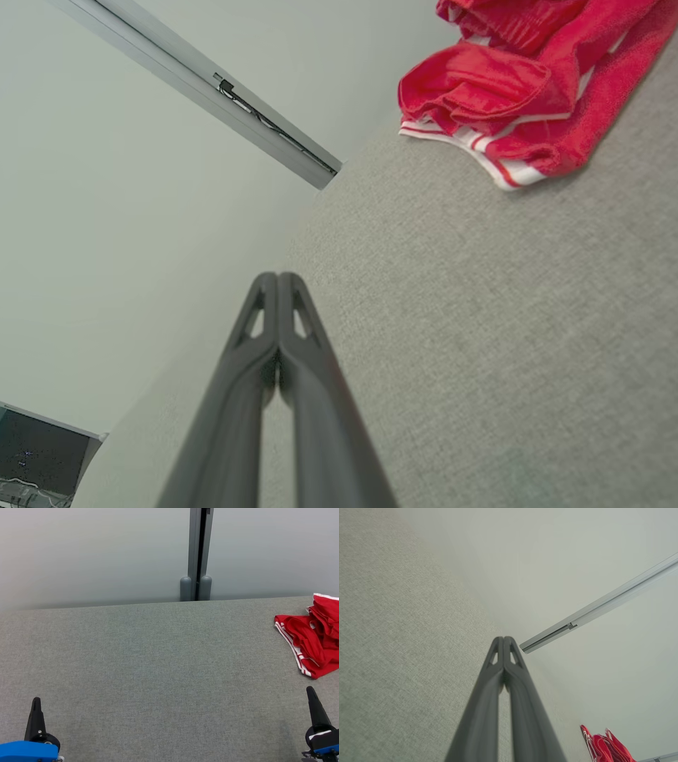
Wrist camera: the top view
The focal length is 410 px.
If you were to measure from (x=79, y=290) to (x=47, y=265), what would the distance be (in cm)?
7.8

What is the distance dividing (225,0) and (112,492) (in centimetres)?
64.8

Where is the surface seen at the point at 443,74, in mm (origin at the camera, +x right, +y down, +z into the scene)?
(69, -121, 288)

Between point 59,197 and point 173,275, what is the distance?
0.824 feet

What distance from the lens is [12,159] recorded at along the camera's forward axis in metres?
0.614

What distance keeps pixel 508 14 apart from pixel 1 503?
2.553 metres

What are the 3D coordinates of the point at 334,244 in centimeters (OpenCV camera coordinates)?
(-0.4, -0.8, 33.1)

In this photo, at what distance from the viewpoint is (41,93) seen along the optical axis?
56.9cm

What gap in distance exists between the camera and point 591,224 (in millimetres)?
182

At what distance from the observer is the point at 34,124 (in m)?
0.591

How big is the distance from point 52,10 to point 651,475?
74.4 cm

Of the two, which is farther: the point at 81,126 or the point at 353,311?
the point at 81,126

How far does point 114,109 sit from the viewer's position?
0.601m

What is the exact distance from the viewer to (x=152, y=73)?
58.4cm

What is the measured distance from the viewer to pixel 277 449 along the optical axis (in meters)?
0.249

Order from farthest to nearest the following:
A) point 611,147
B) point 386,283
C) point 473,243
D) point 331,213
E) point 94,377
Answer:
point 94,377
point 331,213
point 386,283
point 473,243
point 611,147

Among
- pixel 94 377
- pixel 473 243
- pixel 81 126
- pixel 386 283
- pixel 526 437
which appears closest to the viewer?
pixel 526 437

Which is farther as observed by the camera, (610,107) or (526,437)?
(610,107)

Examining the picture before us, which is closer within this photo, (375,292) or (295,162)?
(375,292)

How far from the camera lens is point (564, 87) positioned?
0.199m

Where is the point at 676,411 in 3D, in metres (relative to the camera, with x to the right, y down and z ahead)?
(0.101, 0.048, 0.132)

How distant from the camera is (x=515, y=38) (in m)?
0.221

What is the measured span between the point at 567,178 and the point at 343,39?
50.0cm
